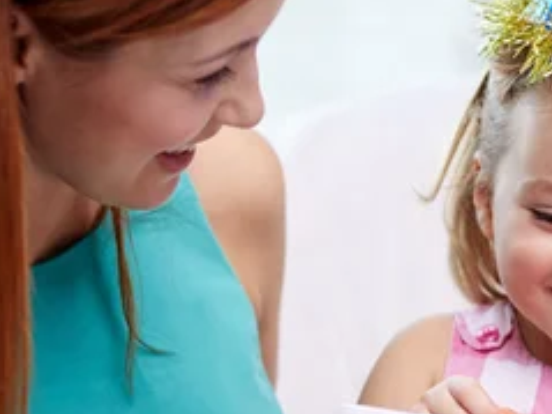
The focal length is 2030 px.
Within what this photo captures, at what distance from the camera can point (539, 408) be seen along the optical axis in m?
1.42

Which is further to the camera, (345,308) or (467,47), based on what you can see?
(467,47)

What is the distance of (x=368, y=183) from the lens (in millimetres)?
1932

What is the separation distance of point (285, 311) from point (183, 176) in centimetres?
46

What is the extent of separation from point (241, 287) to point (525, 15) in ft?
0.94

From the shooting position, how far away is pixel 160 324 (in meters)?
1.36

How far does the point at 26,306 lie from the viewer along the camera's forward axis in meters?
1.13

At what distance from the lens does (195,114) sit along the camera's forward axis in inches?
43.6

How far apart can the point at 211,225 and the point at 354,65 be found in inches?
50.3

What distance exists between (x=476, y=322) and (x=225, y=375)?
0.20m

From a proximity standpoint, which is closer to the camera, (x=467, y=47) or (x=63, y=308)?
(x=63, y=308)

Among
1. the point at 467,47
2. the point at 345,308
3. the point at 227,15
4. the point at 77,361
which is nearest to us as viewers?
the point at 227,15

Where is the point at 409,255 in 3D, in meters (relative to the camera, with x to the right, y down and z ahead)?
(0.12, 0.05, 1.89)

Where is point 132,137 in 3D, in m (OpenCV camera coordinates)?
(-0.08, -0.04, 1.10)

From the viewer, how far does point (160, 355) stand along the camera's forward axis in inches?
53.1

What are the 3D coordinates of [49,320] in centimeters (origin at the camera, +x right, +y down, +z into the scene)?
(-14, 7, 129)

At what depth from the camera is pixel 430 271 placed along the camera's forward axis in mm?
1877

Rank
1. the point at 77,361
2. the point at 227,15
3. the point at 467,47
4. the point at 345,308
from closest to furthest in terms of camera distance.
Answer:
1. the point at 227,15
2. the point at 77,361
3. the point at 345,308
4. the point at 467,47

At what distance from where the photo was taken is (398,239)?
1899 millimetres

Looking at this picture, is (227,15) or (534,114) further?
(534,114)

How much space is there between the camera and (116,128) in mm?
1105

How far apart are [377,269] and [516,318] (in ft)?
1.39

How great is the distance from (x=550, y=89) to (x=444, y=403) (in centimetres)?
25
